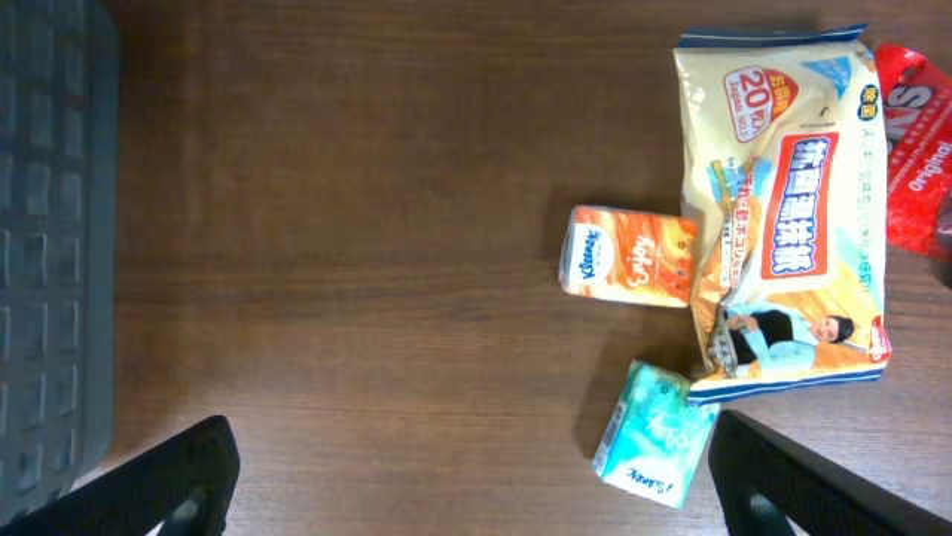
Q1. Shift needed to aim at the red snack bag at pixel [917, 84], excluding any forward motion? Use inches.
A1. Right by 10.5 in / up by 1.8 in

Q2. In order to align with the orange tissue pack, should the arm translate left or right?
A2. Right

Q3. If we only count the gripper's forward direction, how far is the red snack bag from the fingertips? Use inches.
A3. About 9.4 in

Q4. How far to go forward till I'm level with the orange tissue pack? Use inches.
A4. About 7.7 in

